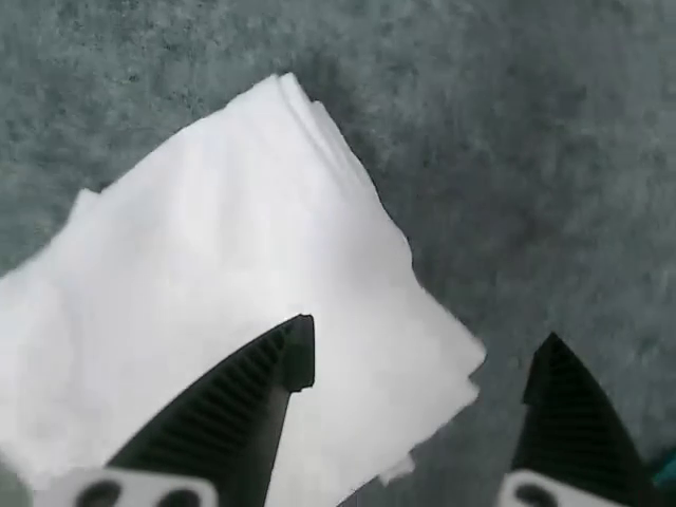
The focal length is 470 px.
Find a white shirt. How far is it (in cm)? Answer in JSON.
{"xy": [244, 265], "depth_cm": 19.3}
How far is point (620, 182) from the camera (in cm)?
21.0
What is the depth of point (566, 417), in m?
0.092
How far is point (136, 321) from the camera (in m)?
0.190
